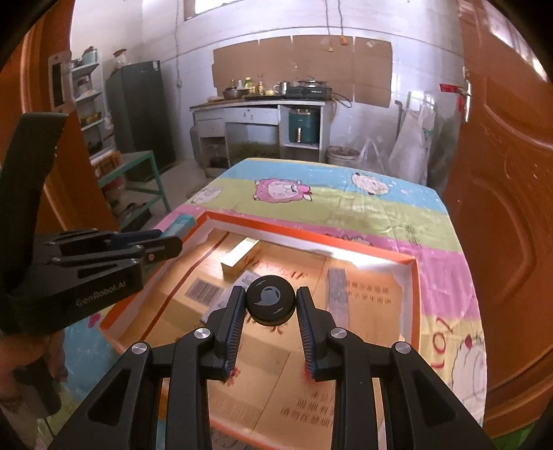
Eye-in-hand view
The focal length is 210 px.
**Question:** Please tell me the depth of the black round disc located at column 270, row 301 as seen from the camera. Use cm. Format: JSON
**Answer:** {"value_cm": 11.7}

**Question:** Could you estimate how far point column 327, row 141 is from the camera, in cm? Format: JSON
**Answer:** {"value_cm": 159.5}

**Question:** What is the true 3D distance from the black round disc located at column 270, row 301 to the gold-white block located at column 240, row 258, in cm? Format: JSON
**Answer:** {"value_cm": 13.6}

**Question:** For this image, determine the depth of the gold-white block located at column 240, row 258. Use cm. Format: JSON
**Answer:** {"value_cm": 24.8}

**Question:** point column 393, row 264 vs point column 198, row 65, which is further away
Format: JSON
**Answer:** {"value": "point column 198, row 65"}

